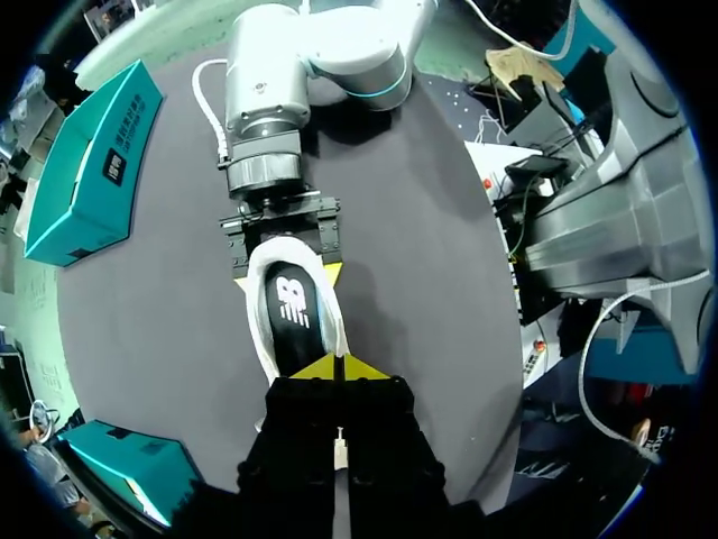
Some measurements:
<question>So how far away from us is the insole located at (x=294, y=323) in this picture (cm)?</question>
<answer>The depth is 25.3 cm.</answer>
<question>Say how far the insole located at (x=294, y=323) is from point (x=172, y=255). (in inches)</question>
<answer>Around 8.7 in.</answer>
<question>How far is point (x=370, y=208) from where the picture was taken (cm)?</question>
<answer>I'd say 32.5 cm.</answer>
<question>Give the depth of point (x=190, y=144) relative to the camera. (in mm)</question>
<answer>The camera is 308 mm from point (x=190, y=144).</answer>
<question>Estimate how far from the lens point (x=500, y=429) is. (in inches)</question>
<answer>About 11.7 in.</answer>
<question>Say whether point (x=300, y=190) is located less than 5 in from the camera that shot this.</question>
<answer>no</answer>
